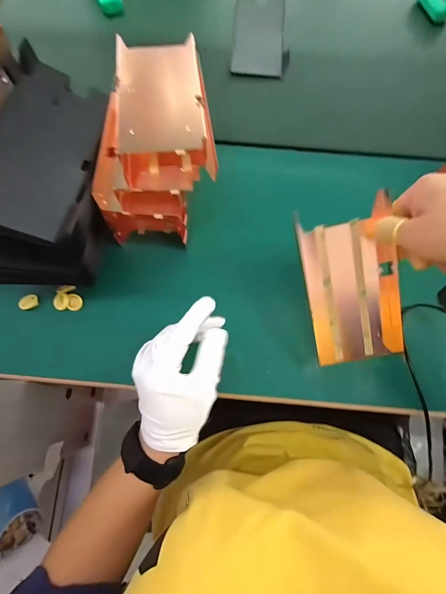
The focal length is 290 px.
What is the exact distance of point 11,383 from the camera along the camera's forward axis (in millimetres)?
299

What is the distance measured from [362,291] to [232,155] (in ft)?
0.913

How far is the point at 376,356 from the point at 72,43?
70.8 cm

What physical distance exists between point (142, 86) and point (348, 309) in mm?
308

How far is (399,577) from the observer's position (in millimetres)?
158

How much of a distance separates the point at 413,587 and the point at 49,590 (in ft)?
0.907

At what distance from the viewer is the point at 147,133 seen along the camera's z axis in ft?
0.894

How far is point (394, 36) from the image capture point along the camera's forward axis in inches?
20.27

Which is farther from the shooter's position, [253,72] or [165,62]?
[253,72]

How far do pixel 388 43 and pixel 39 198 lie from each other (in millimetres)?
629

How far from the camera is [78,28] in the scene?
0.525 meters

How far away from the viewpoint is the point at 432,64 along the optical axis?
464 mm

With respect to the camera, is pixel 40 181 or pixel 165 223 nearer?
pixel 40 181

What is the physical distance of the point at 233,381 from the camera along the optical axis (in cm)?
31.8

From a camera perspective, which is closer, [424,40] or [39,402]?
[39,402]

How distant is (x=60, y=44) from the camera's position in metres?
0.512

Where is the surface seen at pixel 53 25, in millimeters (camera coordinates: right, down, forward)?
(-296, -475, 508)

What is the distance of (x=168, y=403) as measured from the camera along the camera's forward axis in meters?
0.232

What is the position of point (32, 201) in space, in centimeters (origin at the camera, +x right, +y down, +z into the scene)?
(-19.5, -9.7, 29.8)

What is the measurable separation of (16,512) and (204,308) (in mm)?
315

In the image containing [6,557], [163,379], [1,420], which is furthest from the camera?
[6,557]

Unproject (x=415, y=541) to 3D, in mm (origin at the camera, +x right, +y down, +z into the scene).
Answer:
(110, 140, 167)

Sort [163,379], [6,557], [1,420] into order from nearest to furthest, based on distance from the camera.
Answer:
1. [163,379]
2. [1,420]
3. [6,557]
